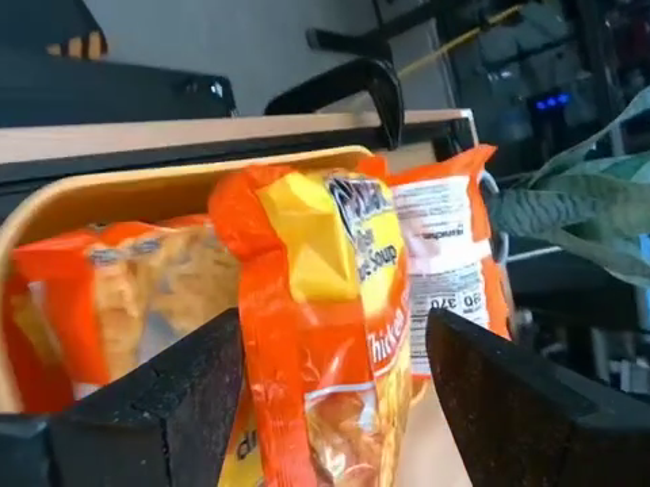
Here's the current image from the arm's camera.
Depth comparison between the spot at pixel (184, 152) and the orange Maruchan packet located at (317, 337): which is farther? the spot at pixel (184, 152)
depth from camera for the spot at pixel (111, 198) 0.123 meters
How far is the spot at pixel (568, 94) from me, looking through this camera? 3.158 meters
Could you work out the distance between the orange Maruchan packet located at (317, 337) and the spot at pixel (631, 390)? 1.106 meters
